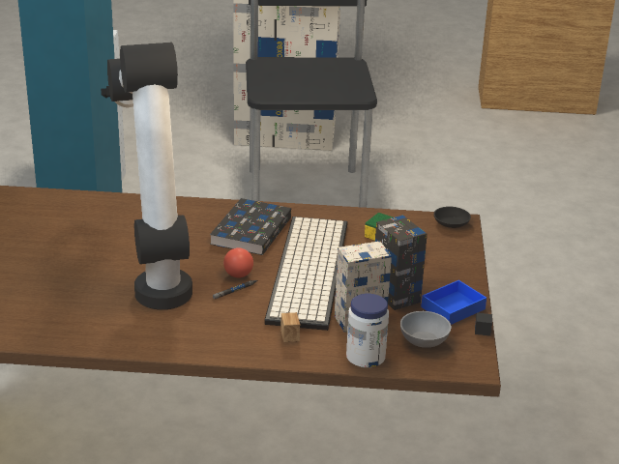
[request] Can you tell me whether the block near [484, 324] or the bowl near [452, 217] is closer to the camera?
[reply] block
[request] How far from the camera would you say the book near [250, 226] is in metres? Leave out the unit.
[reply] 2.60
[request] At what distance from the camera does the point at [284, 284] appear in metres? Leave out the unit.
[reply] 2.41
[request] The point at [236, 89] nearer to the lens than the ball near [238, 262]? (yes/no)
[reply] No.
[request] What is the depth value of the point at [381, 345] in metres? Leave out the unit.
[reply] 2.17
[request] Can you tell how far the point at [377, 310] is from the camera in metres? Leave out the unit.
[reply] 2.14
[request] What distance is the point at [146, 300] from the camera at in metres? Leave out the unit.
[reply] 2.34
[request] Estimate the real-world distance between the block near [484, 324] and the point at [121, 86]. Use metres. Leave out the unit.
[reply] 0.90
